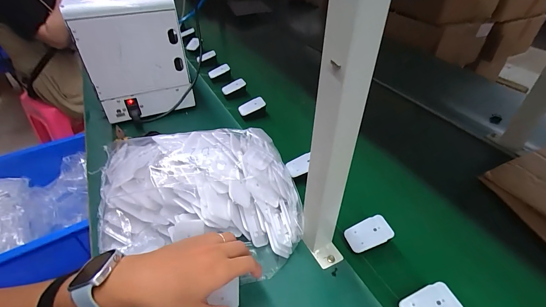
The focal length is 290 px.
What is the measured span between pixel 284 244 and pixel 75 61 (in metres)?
1.27

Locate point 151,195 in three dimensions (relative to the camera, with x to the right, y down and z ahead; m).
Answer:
(-0.192, 0.066, 0.456)

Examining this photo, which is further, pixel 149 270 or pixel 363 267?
pixel 363 267

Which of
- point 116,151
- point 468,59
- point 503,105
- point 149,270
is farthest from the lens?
point 468,59

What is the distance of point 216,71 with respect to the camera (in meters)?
0.91

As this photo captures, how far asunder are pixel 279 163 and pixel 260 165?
47mm

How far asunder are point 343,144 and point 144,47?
0.56 m

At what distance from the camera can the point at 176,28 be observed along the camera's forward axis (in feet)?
2.09

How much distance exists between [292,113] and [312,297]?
1346 millimetres

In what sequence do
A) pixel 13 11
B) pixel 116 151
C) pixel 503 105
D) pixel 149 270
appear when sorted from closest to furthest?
pixel 149 270
pixel 116 151
pixel 503 105
pixel 13 11

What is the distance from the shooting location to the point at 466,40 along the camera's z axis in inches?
55.42

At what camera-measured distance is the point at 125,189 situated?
46.2 centimetres

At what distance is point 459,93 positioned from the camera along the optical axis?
3.621ft

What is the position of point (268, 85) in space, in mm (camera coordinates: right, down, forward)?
(-25, -382, 1614)

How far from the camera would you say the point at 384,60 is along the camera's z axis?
48.96 inches

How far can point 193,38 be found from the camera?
3.548 feet

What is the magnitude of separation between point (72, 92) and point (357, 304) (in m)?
1.40

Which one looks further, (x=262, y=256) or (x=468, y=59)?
(x=468, y=59)

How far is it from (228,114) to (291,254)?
474 mm

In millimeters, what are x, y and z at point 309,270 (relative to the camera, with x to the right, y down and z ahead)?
(55, 174, 430)

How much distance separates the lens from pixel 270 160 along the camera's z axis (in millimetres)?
495

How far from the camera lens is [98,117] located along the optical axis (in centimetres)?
74.5

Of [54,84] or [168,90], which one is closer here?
[168,90]
